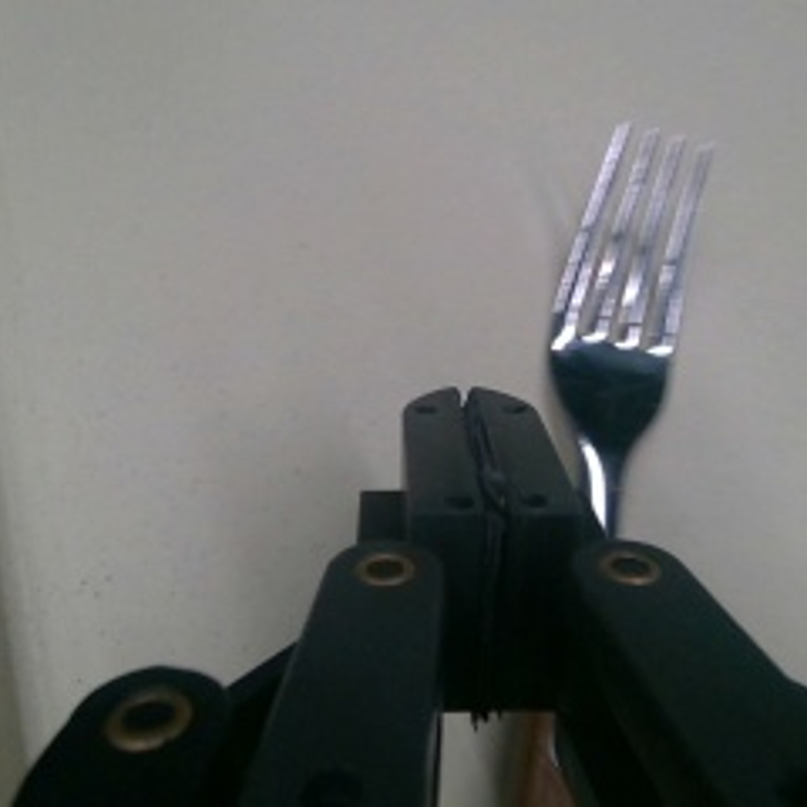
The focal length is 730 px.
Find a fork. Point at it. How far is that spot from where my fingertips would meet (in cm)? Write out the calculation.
Where the fingertips would meet: at (459, 446), depth ≈ 11.2 cm
Fork: at (620, 294), depth ≈ 14.9 cm
Ahead = object depth - fingertip depth = 14.9 - 11.2 = 3.7 cm
Right of the fingertips ≈ 3.6 cm
Down from the fingertips ≈ -2.9 cm
Distance = sqrt(ahead^2 + right^2 + down^2) = sqrt(3.7^2 + 3.6^2 + (-2.9)^2) = 5.9 cm
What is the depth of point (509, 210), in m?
0.16
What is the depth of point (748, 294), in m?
0.15
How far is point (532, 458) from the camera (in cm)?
8.4
